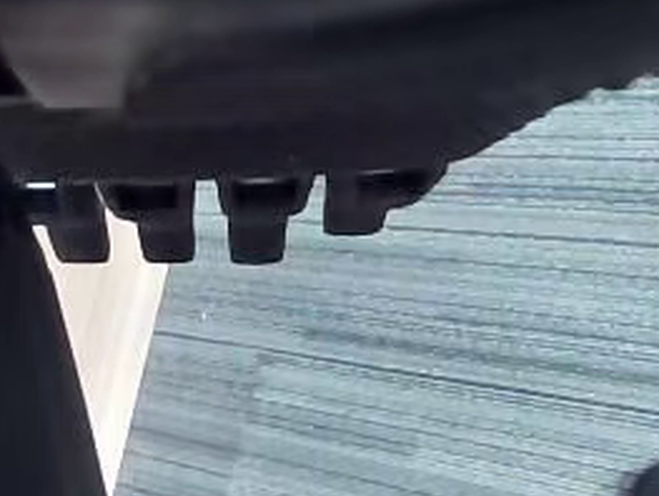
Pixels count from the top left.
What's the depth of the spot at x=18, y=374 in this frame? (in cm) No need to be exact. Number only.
6
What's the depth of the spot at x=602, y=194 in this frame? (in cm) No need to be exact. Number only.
62
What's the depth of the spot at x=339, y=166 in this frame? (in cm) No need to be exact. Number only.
8
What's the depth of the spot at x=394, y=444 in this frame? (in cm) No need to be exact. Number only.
60
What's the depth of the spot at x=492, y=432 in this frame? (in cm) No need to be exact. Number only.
59
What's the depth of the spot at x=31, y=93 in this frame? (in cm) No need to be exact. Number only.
6
